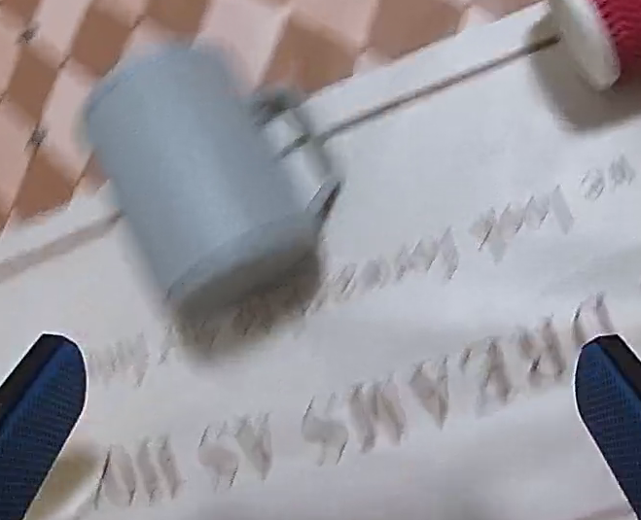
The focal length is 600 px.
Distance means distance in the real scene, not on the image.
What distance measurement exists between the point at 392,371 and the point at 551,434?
0.271ft

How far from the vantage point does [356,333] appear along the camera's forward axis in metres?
0.287

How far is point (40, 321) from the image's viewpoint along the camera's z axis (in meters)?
0.341

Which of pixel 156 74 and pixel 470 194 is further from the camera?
pixel 470 194

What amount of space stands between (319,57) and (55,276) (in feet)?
0.674

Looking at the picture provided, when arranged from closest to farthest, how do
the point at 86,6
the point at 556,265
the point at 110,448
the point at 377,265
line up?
the point at 556,265, the point at 377,265, the point at 110,448, the point at 86,6

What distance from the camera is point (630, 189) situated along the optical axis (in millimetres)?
255

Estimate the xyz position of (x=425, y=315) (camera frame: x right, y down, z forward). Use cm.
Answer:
(4.9, 2.7, 27.9)

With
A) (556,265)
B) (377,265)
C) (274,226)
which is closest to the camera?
(274,226)

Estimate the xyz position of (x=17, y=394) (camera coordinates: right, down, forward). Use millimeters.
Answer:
(-53, 26, 95)

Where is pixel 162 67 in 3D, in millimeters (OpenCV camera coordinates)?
(-69, -82, 241)

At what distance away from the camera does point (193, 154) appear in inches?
9.26

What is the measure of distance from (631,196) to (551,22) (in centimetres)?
9.9

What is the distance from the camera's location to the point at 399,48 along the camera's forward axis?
29.4 cm

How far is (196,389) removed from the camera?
0.308 metres

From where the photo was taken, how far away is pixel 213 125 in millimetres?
239

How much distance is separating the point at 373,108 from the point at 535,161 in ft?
0.284

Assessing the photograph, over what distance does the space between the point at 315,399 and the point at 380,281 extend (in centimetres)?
6.7

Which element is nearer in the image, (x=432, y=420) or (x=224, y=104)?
(x=224, y=104)

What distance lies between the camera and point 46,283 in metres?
0.343

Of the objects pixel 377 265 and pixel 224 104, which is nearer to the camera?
pixel 224 104

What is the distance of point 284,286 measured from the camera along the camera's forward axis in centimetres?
30.0

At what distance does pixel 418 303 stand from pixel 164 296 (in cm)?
11.7
